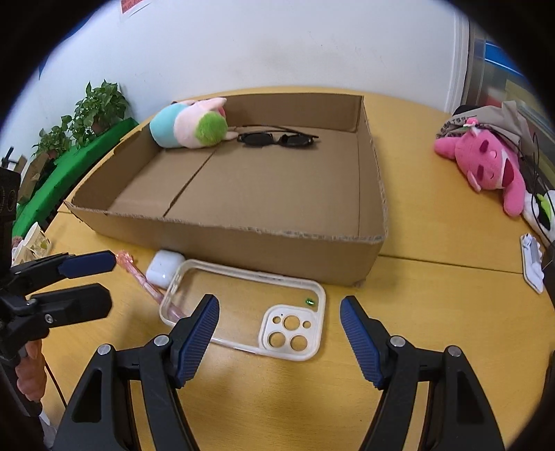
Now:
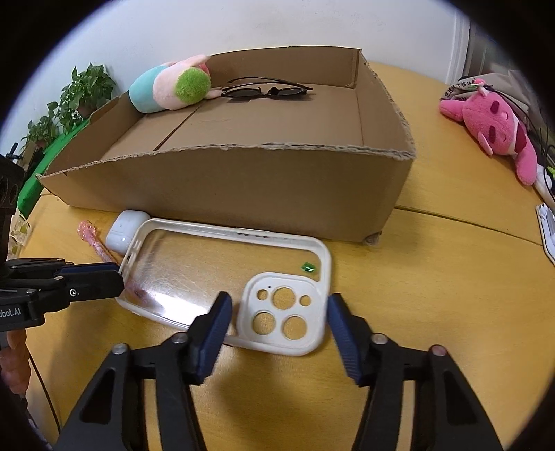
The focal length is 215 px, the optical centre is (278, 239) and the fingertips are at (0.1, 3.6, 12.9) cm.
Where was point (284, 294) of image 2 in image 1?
[292, 319]
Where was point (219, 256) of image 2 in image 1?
[244, 291]
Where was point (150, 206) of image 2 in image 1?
[184, 248]
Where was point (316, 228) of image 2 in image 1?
[316, 275]
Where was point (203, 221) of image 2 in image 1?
[230, 264]
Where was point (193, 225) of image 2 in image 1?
[222, 267]
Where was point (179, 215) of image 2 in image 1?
[209, 258]
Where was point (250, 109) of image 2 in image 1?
[264, 157]
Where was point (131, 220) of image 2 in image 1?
[170, 260]
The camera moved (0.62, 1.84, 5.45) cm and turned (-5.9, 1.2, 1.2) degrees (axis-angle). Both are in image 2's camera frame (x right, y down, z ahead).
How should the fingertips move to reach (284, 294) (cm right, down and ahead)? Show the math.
Same point in image 1: (292, 319)
Lens distortion: small
Corrected for the turn = (292, 319) rotated by (5.9, -1.2, -1.2) degrees = (288, 294)
Parallax in x = 288 - 284 = 4 px, too small to triangulate
Depth by eye ≈ 13.1 cm
Right of the camera = (x - centre x) × depth / focal length = (284 - 278) × 13.1 / 215 = 0.4 cm
Down from the camera = (y - centre y) × depth / focal length = (294 - 239) × 13.1 / 215 = 3.4 cm
From the fingertips = (right, down, depth) - fingertips = (0.4, 3.4, 13.1) - (0.1, 3.6, 12.9) = (0.3, -0.2, 0.2) cm
Between the fingers? yes
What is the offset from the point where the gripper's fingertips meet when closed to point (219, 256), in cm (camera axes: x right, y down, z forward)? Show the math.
Same point in image 1: (244, 291)
Lens distortion: small
Corrected for the turn = (244, 291) rotated by (5.9, -1.2, -1.2) degrees = (241, 269)
Parallax in x = 241 - 219 = 22 px
Pixels from centre = 241 - 278 = -37 px
Depth = (focal length × move right - pixels from centre × move ahead) / parallax = (215 × 0.62 - (-37) × 5.45) / 22 = (133.3 - (-201.65)) / 22 = 334.95 / 22 = 15.2 cm
Right of the camera ≈ -4.3 cm
Down from the camera ≈ 1.3 cm
From the fingertips = (right, down, depth) - fingertips = (-4.3, 1.3, 15.2) - (0.1, 3.6, 12.9) = (-4.4, -2.3, 2.3) cm
Between the fingers? no
